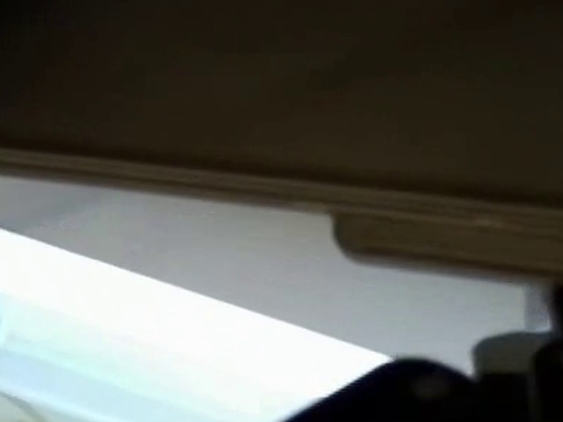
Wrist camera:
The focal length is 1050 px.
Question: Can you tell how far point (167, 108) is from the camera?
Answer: Approx. 181 mm

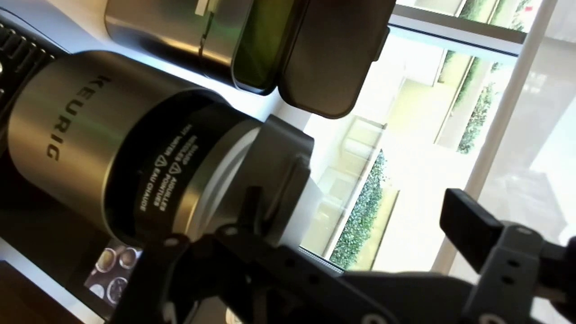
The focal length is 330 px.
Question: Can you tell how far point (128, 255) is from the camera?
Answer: Approx. 290 mm

